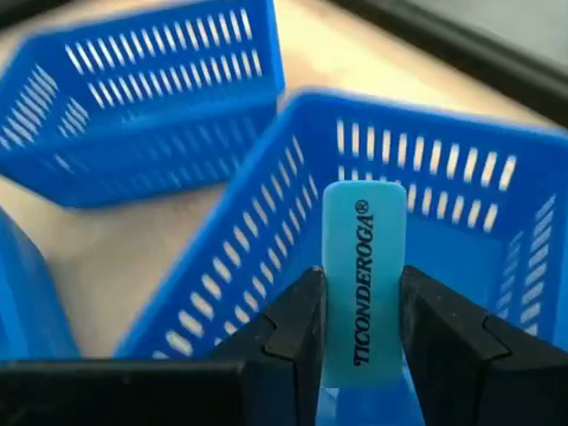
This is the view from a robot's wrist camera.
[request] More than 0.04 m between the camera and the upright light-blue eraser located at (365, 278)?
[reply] yes
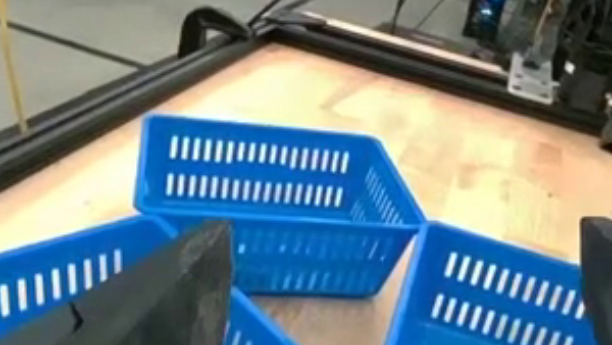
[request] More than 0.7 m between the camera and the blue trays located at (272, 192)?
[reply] no
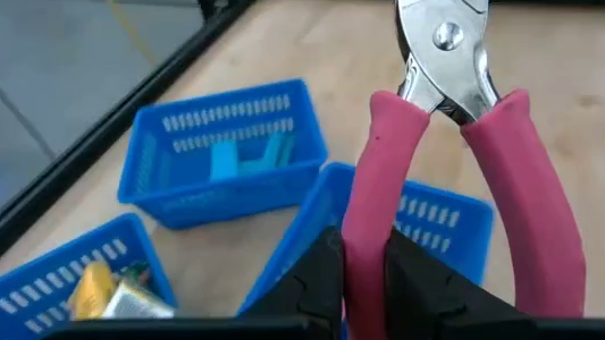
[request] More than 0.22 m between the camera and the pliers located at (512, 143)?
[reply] no
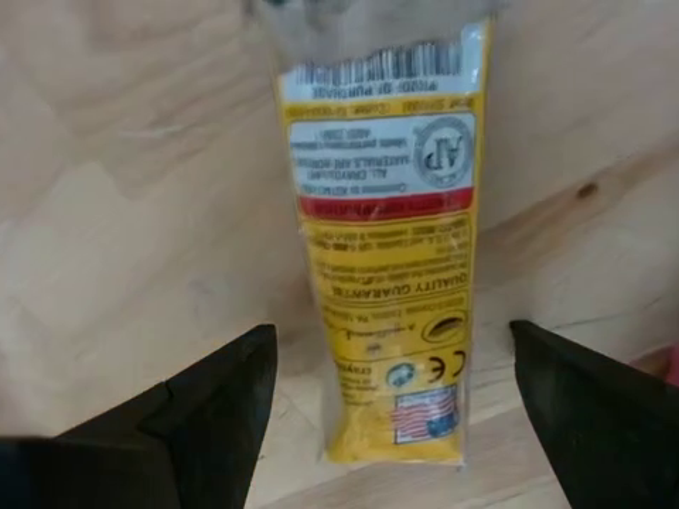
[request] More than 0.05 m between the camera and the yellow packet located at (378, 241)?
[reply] yes
